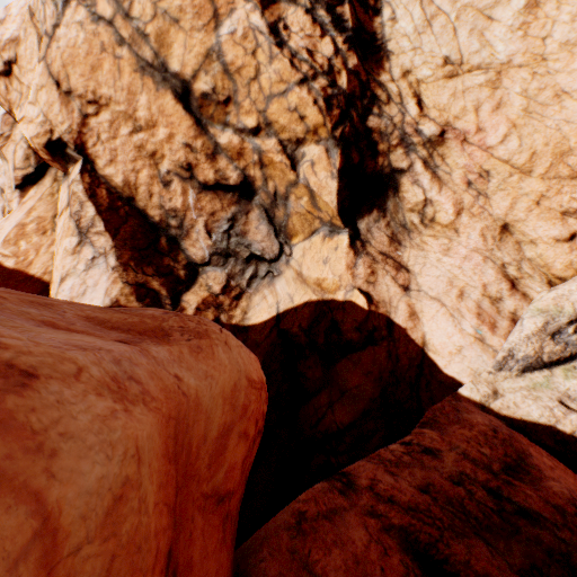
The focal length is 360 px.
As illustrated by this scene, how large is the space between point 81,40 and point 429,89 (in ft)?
47.2

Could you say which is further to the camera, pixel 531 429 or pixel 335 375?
pixel 335 375

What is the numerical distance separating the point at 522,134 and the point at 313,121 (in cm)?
799

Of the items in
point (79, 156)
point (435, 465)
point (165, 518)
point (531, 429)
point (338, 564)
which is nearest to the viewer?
point (165, 518)

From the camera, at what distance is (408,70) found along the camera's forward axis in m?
14.0

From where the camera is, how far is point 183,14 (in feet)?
42.0

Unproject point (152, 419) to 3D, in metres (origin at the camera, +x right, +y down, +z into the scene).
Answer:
(-1.11, 1.06, 3.09)

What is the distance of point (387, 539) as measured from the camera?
6279 mm

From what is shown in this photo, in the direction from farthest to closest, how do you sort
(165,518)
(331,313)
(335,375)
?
(331,313) → (335,375) → (165,518)

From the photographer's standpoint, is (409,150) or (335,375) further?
(409,150)

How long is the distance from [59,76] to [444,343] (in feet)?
61.0

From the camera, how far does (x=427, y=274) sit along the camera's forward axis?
1325 cm

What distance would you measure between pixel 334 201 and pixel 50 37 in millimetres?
13876

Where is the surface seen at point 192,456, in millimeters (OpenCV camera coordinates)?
(-1182, 2058, 4677)

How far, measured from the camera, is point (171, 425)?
3812 millimetres

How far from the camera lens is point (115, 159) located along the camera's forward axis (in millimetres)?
15767

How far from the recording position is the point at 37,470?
1.86m

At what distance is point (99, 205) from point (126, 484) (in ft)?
51.9

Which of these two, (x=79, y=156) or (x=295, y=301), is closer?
(x=295, y=301)

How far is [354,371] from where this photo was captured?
467 inches

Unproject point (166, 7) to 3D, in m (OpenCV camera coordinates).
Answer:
(-4.57, -10.55, 12.83)

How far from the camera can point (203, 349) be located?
20.0ft

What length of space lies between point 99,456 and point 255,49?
566 inches
